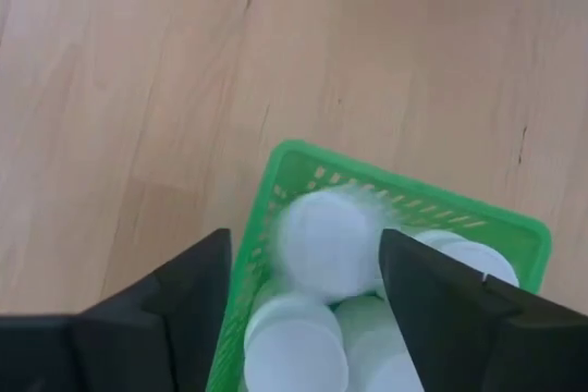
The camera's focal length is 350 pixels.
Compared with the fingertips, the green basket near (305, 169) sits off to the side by 0.004 meters right.
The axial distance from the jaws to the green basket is 0.045 meters.
